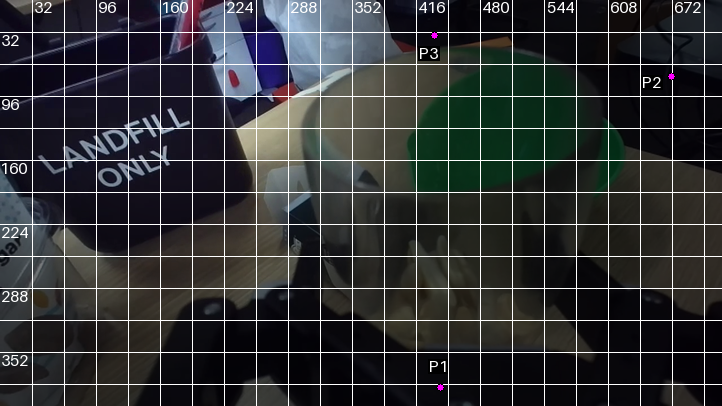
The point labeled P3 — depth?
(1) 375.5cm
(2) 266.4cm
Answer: (2) 266.4cm
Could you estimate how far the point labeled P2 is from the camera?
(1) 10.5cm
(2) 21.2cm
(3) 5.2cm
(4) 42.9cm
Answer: (4) 42.9cm
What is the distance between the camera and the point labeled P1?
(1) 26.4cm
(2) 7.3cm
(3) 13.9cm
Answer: (2) 7.3cm
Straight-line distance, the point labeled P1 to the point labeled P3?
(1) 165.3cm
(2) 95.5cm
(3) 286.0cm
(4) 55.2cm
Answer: (3) 286.0cm
